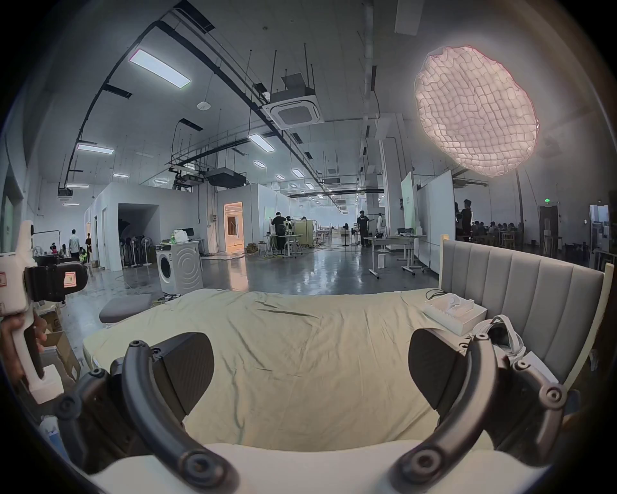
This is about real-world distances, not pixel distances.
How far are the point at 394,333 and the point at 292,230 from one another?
6773mm

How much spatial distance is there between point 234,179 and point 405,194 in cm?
636.7

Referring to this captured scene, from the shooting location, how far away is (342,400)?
37.7cm

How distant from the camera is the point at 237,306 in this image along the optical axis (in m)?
1.054

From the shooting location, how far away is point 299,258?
231.30 inches

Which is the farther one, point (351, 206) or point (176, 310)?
point (351, 206)

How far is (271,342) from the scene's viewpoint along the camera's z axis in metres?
0.690

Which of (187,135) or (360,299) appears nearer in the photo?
(360,299)

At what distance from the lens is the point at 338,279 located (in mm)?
3462

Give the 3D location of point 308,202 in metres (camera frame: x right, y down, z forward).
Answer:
(0.019, -1.889, 7.654)

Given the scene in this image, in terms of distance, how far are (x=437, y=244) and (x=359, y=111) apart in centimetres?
532.9

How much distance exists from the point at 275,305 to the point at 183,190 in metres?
8.241

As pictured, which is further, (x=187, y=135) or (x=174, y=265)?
(x=187, y=135)

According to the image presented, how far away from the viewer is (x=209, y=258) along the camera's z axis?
250.34 inches

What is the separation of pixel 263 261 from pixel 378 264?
3.532 meters

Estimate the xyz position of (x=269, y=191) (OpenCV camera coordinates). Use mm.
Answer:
(-1745, -2475, 7753)

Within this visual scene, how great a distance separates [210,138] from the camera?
588.6 cm

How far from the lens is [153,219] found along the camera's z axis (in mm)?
5461

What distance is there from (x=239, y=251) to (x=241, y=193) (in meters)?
2.518

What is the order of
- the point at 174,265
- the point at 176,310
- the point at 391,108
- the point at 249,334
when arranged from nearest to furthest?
the point at 249,334 < the point at 176,310 < the point at 174,265 < the point at 391,108

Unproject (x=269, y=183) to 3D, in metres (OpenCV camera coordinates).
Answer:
(-1.835, -2.962, 8.080)

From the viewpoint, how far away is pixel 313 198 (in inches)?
299.48

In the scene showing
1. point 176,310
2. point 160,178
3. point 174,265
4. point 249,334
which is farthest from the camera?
point 160,178
